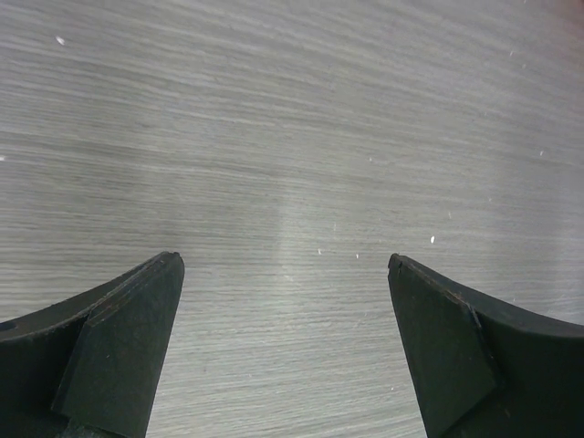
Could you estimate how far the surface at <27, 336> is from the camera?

2.5 inches or so.

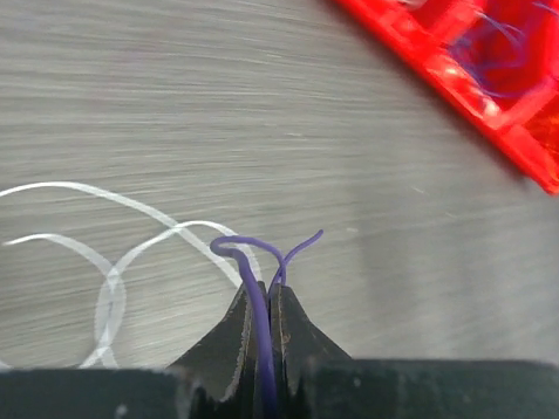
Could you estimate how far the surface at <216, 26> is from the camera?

13.6 inches or so.

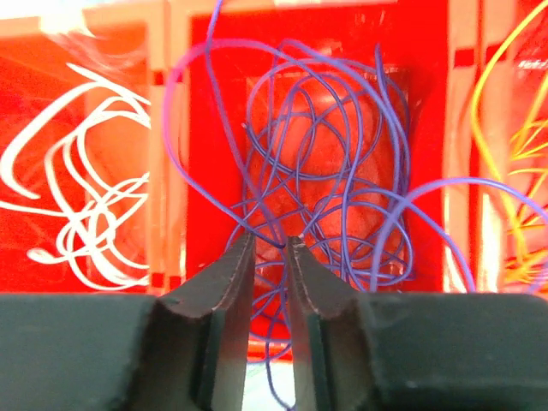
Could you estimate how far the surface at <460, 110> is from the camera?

4.6 inches or so.

